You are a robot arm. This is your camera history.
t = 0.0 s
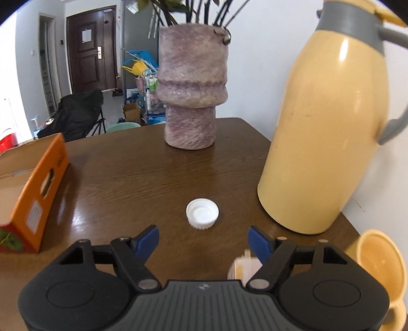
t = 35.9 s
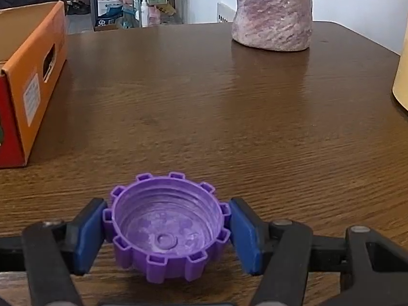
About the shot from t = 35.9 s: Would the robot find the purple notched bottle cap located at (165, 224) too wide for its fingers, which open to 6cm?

No

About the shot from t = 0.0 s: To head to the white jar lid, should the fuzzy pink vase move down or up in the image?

Down

